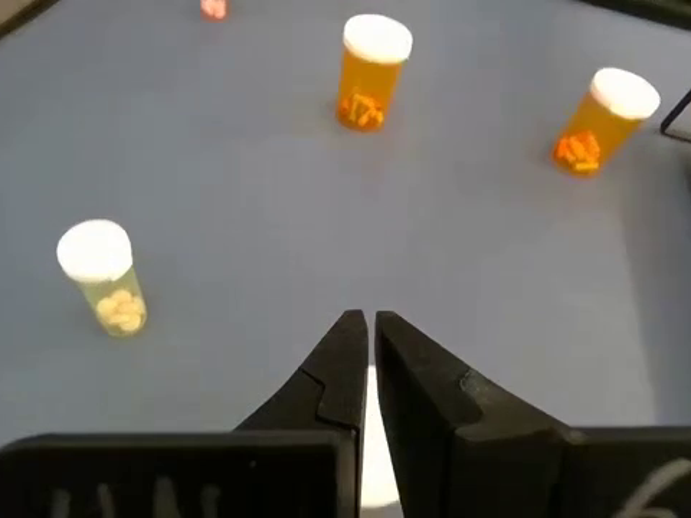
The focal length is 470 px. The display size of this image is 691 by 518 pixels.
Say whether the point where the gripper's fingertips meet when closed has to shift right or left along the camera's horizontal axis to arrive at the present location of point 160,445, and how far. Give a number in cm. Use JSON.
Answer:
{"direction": "left", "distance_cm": 2.2}

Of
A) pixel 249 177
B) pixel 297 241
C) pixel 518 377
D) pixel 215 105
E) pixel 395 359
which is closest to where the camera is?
pixel 395 359

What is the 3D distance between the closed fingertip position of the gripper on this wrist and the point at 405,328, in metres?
0.01

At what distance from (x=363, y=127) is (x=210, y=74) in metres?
0.12

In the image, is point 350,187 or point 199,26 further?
point 199,26

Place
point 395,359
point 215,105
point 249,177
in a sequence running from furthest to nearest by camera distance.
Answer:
point 215,105, point 249,177, point 395,359

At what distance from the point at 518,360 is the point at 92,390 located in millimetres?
212

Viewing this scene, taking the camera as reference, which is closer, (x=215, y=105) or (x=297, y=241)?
(x=297, y=241)

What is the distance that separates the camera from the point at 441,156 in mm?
342

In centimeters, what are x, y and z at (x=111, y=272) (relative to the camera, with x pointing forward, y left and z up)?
(18.0, 9.1, -0.5)

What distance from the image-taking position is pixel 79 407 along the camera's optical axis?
0.663 ft

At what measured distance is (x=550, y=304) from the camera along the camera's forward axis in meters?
0.28

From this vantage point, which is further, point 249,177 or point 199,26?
point 199,26

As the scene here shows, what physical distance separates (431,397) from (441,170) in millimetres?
282

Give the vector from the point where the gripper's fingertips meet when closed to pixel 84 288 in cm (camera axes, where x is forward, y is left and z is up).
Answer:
(7.7, 11.3, 0.6)

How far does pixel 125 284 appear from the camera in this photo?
0.19 meters

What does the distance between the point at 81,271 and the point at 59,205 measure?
0.11 m

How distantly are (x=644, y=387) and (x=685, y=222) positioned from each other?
157 mm

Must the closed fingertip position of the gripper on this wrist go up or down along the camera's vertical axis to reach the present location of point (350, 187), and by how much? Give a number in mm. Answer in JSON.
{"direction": "up", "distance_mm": 64}

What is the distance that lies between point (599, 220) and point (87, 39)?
40.1cm

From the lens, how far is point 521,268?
0.29m

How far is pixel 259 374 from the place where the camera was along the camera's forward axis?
0.23m

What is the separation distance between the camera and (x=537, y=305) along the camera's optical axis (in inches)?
10.96

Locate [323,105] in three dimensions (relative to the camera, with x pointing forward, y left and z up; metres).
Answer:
(0.352, 0.017, 0.116)

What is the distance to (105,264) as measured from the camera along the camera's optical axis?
7.07 inches

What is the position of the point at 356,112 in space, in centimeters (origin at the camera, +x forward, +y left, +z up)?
(33.2, -0.8, 10.4)

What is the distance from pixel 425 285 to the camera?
273 millimetres
